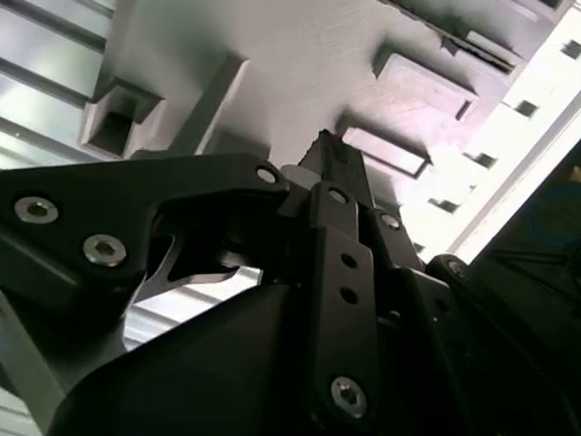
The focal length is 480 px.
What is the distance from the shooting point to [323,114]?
11.03 inches

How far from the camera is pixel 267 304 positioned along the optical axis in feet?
0.28

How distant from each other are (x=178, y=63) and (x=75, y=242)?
0.708ft

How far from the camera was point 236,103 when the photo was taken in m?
0.28

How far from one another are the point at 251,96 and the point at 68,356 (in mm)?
225

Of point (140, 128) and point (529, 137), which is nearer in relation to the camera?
point (140, 128)

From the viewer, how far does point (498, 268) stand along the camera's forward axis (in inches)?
50.82

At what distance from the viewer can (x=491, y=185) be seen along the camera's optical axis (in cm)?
31.0

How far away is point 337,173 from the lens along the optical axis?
148mm

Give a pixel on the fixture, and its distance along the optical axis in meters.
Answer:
(274,17), 0.251 meters

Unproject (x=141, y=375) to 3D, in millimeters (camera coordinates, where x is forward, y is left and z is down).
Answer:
(64, 20, 21)

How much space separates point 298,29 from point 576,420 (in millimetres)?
221

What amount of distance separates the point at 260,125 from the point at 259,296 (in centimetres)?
21.0

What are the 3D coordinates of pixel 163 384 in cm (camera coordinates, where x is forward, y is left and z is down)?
(6.5, 1.7, 2.2)

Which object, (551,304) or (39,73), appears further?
(551,304)

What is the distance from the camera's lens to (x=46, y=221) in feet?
0.25

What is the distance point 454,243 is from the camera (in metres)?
0.34
